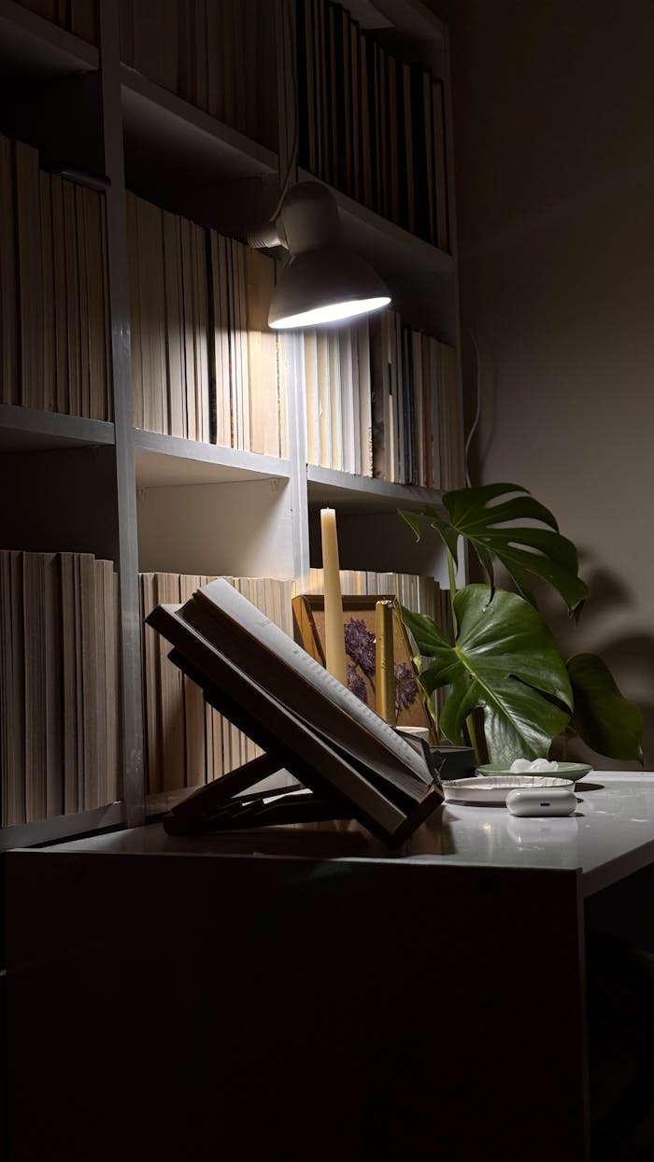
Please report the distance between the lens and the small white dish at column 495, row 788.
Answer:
It's roughly 1.80 m from the lens.
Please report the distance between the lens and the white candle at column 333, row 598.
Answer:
It's roughly 1.90 m from the lens.
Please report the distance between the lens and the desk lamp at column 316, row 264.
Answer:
It's roughly 1.93 m from the lens.
